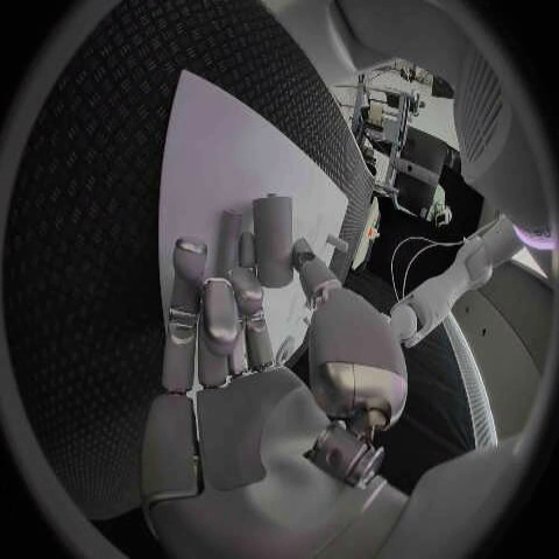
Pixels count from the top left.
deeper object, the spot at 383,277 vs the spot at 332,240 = spot at 383,277
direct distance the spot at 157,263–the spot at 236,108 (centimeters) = 10.6
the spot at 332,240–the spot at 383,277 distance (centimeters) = 249.2
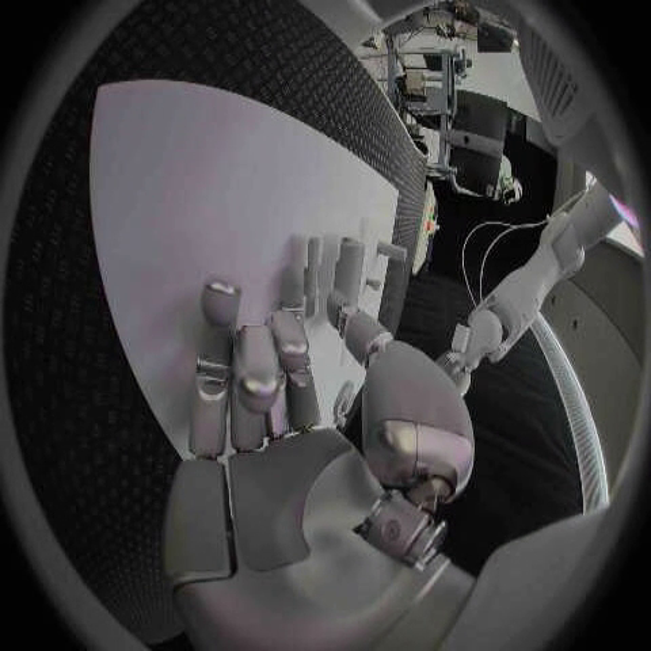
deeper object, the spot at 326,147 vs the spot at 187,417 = spot at 326,147
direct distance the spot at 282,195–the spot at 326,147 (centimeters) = 5.8
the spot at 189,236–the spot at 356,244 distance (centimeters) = 12.0
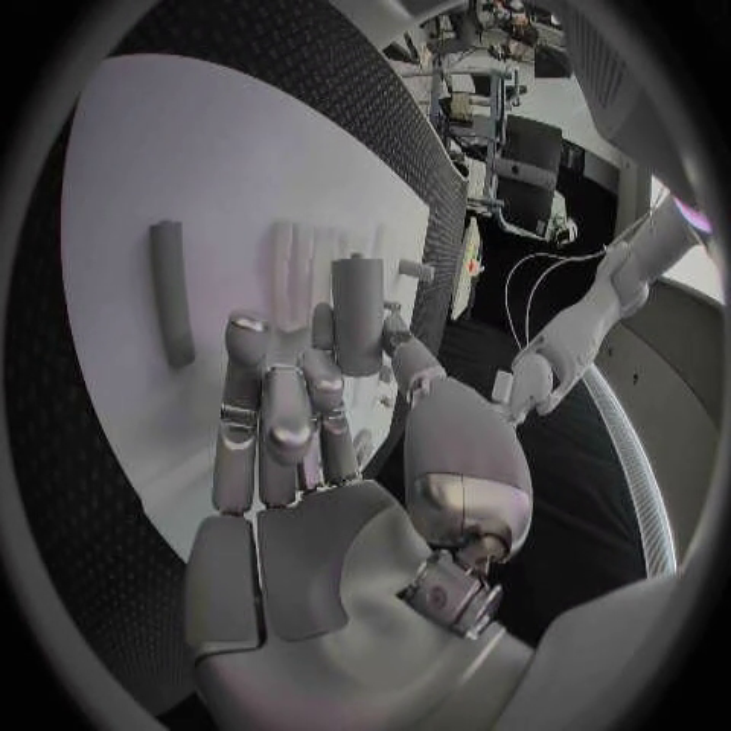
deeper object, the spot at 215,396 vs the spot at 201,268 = spot at 215,396
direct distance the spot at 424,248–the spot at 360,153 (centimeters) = 21.1
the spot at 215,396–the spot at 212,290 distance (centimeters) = 4.9
